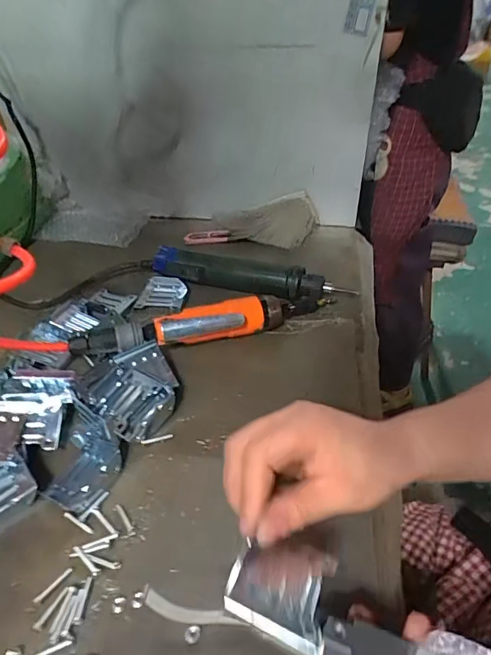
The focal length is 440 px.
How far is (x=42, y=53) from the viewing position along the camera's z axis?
0.582m

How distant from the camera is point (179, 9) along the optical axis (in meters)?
0.515

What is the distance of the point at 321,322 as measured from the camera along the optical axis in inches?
19.62

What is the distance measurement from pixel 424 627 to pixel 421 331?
1084 mm

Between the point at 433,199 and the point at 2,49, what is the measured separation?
79.0 centimetres

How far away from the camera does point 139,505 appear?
34.3cm

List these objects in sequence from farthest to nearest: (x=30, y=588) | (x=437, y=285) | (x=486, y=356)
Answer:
(x=437, y=285), (x=486, y=356), (x=30, y=588)

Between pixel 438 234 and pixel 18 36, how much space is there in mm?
938

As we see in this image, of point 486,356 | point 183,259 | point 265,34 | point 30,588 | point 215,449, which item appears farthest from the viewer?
point 486,356

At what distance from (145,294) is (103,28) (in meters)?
0.339

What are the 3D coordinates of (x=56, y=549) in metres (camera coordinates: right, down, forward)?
(-0.139, 0.163, 0.322)

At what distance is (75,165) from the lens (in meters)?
0.685

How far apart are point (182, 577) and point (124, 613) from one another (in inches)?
1.64

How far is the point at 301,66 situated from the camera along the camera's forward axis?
0.589 meters

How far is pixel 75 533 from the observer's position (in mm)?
329

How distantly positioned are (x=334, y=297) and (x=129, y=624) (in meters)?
0.377

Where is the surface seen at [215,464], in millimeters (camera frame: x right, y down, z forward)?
(-25, 115, 368)

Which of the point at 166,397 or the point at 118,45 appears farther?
the point at 118,45

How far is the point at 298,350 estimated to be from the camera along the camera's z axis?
48.3 centimetres

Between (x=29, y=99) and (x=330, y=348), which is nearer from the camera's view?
(x=330, y=348)

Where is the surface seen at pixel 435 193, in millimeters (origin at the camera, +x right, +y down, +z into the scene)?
(389, -275, 898)

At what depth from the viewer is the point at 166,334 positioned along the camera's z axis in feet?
1.477

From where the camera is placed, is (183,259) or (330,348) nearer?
(330,348)
